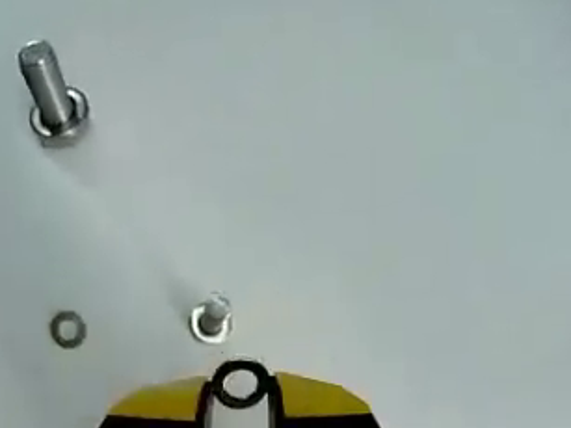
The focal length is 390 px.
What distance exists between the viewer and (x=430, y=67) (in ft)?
1.017

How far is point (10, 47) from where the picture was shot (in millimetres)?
221

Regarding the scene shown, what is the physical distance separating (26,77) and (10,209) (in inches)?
3.07

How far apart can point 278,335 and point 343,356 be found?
38 millimetres

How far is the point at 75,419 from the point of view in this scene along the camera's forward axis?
15.6 centimetres

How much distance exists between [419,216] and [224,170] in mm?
129

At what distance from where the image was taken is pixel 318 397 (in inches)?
3.60

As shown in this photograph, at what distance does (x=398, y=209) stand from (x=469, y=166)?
0.083 meters

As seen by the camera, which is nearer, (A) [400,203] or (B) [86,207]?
(B) [86,207]

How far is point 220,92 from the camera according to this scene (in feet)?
0.805

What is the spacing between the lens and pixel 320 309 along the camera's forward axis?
210 mm

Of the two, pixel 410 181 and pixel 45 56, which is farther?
pixel 410 181

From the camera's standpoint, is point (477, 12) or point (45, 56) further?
point (477, 12)

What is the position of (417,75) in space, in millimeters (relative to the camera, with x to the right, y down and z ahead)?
(113, -113, 301)

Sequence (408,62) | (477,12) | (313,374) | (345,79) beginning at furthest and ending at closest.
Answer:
(477,12)
(408,62)
(345,79)
(313,374)

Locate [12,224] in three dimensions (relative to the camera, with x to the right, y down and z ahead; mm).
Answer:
(-151, 7, 181)

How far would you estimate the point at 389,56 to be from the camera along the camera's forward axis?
11.83 inches

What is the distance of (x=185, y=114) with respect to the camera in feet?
0.764

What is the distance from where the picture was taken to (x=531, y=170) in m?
0.300

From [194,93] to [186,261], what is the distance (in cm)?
11.0

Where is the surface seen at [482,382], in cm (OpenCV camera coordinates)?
(13.3, 10.8, 21.8)

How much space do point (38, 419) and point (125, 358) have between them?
0.196 feet

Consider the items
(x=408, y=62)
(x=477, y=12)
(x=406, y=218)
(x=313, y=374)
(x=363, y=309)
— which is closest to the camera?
(x=313, y=374)
